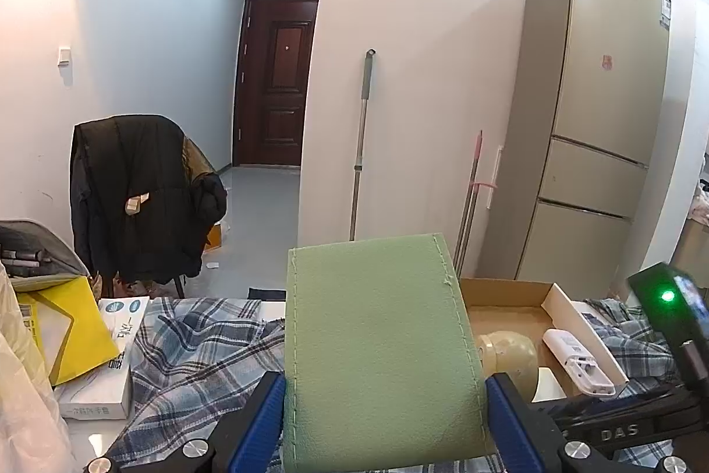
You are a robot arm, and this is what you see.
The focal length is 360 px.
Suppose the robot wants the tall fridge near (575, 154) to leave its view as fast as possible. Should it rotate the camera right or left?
left
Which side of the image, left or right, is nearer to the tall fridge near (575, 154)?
right
